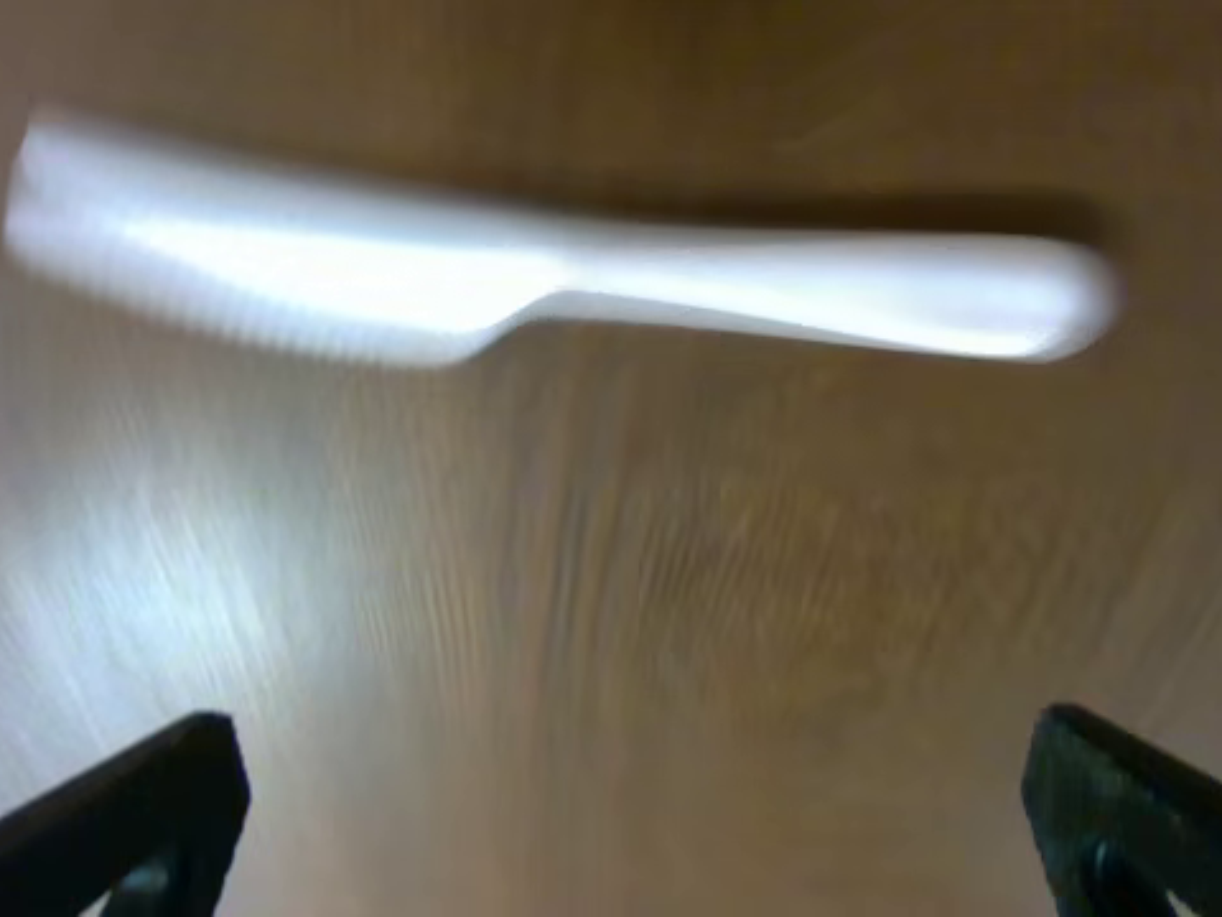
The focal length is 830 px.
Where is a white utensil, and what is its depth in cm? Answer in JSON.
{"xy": [278, 255], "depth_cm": 13.2}
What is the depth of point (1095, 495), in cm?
17.5
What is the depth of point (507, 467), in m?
0.16
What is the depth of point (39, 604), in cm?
17.1
